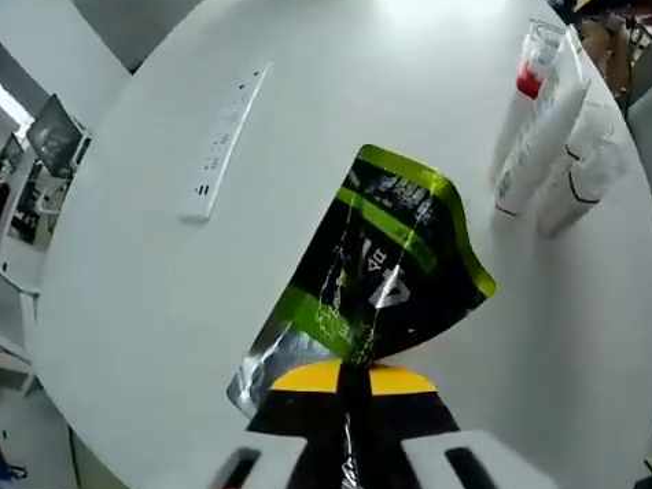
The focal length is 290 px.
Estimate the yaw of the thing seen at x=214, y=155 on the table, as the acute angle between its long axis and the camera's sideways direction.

79°

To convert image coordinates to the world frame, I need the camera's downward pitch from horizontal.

65°

